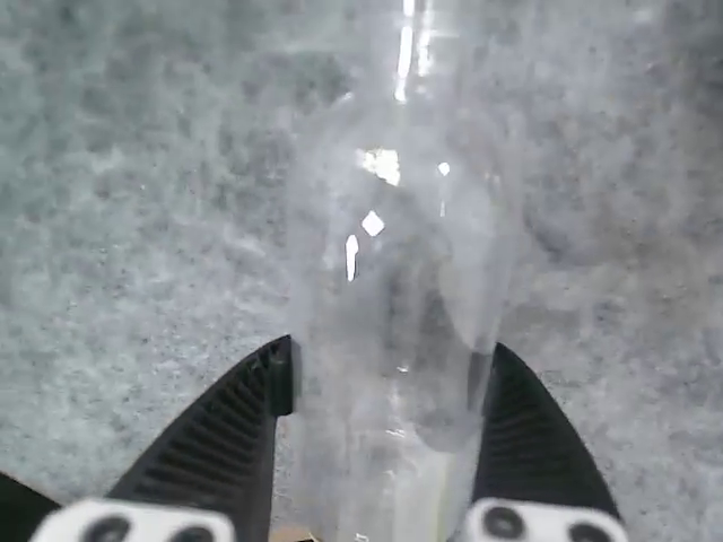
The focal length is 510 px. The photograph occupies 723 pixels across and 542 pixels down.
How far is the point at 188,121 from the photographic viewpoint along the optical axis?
0.376ft

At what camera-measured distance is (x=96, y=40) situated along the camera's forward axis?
10.8 cm

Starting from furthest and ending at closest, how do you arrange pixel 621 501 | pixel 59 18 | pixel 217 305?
1. pixel 621 501
2. pixel 217 305
3. pixel 59 18

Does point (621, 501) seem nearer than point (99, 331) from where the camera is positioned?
No

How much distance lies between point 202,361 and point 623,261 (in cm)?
11.4

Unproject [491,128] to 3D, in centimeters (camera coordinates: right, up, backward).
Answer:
(2.7, 3.2, -11.4)

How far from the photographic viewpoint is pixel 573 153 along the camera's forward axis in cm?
11.6

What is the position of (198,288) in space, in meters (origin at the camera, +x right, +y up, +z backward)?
(-0.045, -0.004, -0.132)

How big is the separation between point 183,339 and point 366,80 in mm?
83

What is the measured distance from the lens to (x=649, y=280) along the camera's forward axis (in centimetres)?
12.9

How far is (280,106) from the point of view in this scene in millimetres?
113

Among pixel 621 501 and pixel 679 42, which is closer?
pixel 679 42

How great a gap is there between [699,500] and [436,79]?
15.4cm

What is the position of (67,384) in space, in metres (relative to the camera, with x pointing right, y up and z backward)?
(-0.087, -0.032, -0.145)

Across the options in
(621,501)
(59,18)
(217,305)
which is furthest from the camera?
(621,501)

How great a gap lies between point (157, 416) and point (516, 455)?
0.107 m

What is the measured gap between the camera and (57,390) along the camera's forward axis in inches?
5.76

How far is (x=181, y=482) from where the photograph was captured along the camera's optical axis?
84 millimetres

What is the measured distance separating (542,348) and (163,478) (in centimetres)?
9.8

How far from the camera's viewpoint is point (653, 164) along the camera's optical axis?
0.385 feet

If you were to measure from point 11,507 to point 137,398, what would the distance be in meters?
0.062

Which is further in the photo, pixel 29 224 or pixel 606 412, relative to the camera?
pixel 606 412

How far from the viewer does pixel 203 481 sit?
0.279ft
